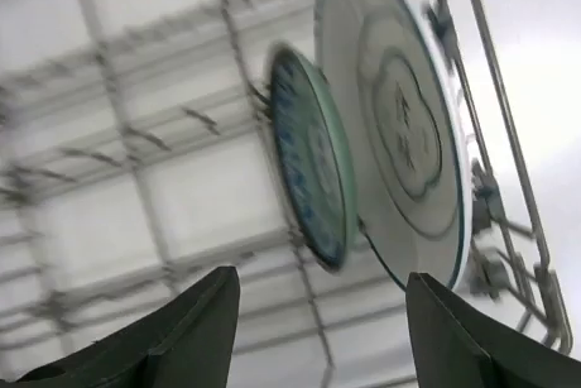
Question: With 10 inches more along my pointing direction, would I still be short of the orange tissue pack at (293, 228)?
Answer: not in this picture

